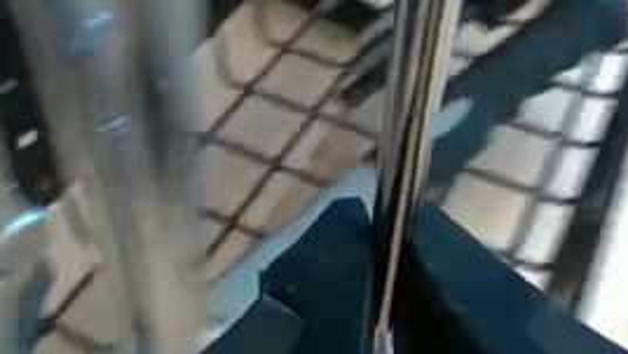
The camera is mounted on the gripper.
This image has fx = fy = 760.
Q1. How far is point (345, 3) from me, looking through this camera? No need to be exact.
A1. approx. 34 centimeters

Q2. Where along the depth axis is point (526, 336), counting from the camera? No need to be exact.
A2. approx. 7 centimeters

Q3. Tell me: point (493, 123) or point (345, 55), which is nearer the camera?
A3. point (493, 123)

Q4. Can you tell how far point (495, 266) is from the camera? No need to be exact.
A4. approx. 8 centimeters

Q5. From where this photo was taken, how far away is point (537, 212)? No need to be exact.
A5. approx. 31 centimeters

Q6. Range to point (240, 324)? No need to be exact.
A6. approx. 7 centimeters

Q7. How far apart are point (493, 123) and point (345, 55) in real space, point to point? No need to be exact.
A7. approx. 8 centimeters

